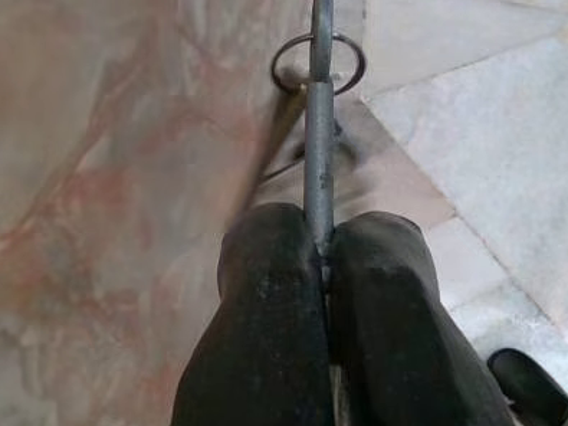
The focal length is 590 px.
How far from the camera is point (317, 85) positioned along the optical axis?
0.359 ft

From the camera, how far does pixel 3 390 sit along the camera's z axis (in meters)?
0.24

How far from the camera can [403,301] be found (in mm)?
69

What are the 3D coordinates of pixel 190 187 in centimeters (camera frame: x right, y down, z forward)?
(-6.7, -1.8, 41.3)

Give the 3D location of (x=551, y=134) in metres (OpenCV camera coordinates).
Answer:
(0.396, -0.116, 0.865)

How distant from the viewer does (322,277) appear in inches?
3.36

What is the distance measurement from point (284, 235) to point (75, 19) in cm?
20.1

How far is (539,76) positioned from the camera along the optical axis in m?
0.90

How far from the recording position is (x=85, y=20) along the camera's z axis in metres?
0.25

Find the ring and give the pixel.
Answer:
[363,65]

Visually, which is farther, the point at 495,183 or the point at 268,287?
the point at 495,183

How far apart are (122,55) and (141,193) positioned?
8.3 centimetres

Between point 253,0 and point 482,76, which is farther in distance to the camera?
point 482,76

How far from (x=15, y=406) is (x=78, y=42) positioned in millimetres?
162

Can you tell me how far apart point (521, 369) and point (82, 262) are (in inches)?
23.70

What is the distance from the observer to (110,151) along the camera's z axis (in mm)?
295

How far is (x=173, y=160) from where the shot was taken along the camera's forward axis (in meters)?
0.38

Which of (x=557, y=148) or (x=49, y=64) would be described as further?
(x=557, y=148)
